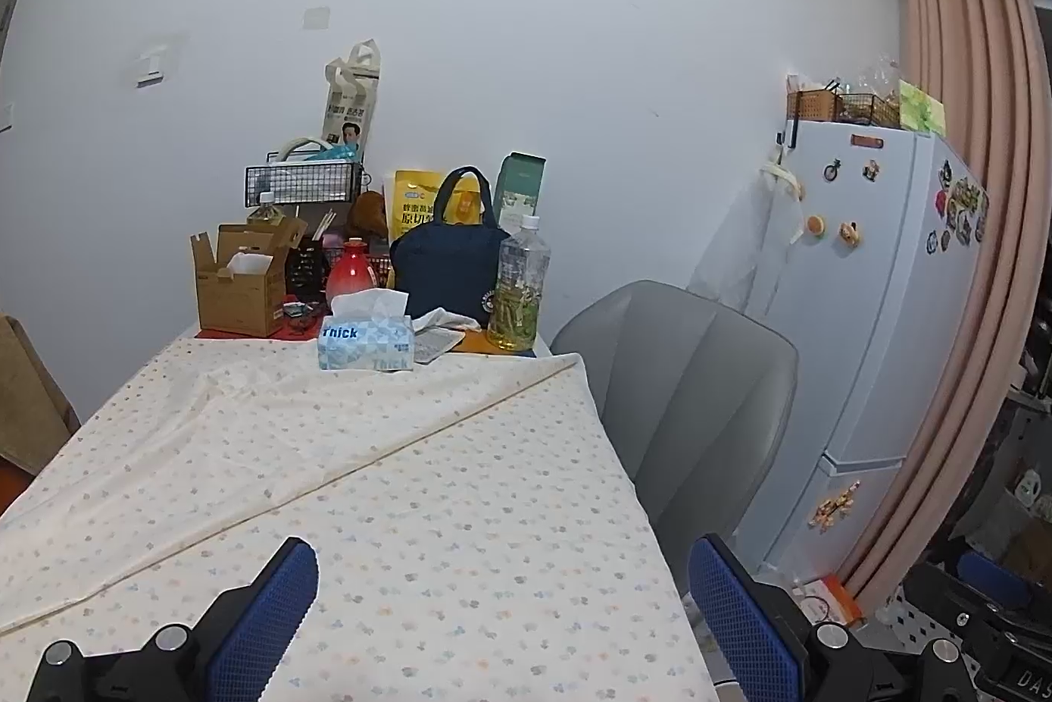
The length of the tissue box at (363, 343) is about 13 cm.
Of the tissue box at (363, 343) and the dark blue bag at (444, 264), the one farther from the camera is the dark blue bag.
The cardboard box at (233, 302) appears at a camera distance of 68 cm.
